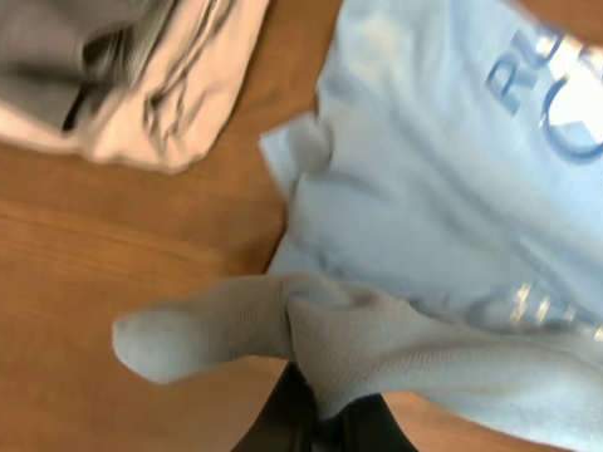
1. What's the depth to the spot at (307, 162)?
About 28.6 centimetres.
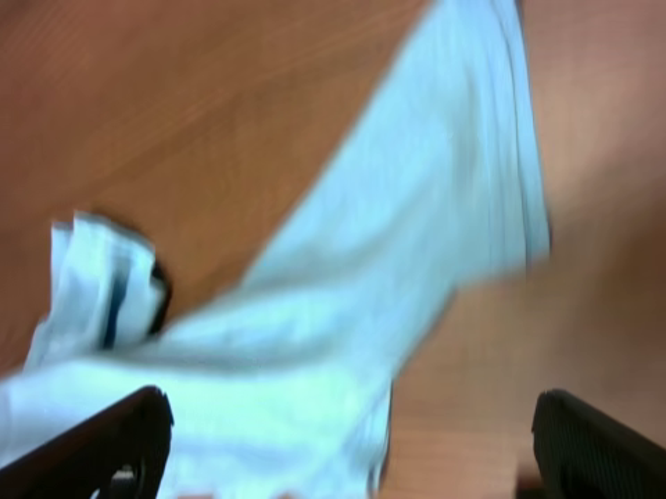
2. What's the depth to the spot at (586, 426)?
About 7.3 centimetres.
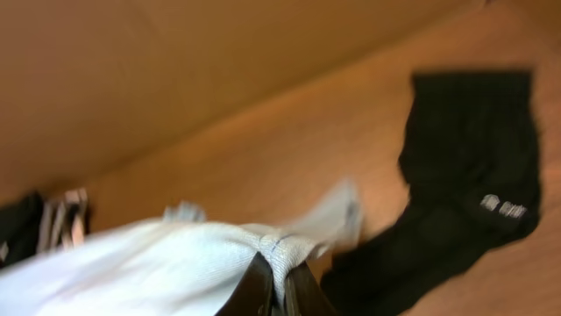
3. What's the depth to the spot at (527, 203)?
About 43.7 centimetres.
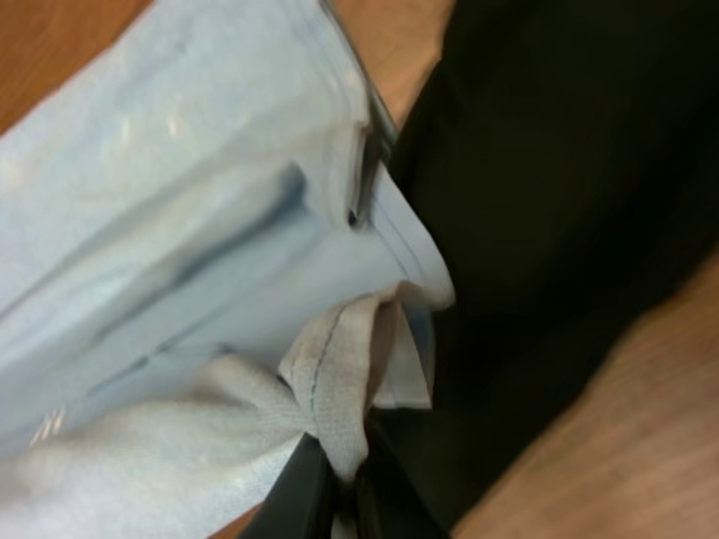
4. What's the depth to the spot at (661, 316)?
About 18.2 centimetres.
